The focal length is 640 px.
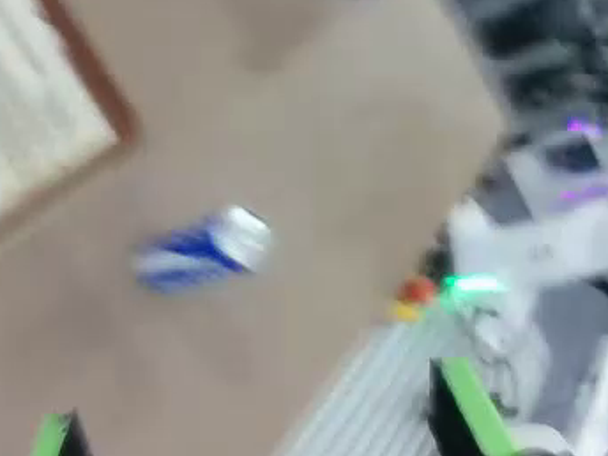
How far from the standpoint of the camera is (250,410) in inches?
24.34

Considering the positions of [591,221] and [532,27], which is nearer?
[591,221]

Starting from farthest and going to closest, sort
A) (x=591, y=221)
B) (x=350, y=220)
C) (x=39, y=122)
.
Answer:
(x=591, y=221)
(x=350, y=220)
(x=39, y=122)

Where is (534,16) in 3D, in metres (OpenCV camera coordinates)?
(1.055, -0.940, 2.657)

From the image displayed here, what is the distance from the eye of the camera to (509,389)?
1.180m

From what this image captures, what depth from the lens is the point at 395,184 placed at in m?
0.849

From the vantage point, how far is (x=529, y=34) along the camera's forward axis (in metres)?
2.703

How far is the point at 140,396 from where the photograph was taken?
54.1cm

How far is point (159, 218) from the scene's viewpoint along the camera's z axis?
1.945ft

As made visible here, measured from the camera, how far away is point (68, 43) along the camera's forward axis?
1.176ft

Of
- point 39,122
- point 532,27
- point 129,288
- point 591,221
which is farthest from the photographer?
point 532,27

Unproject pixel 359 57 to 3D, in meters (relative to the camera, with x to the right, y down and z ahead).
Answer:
(0.079, -0.233, 0.853)

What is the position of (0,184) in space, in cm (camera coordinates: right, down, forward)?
(-24.5, -3.5, 47.7)

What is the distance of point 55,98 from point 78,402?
25.9cm

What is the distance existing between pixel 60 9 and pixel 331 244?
45.2cm

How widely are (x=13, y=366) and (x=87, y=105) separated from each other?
0.236 meters

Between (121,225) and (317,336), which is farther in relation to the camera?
(317,336)

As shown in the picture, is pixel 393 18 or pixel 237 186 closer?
pixel 237 186

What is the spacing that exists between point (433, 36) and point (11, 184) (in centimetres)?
75.1

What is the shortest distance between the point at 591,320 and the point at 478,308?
267.5 cm

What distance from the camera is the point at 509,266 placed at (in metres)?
1.030

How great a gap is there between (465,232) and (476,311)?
152 millimetres

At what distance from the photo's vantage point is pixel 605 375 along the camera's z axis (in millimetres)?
1291
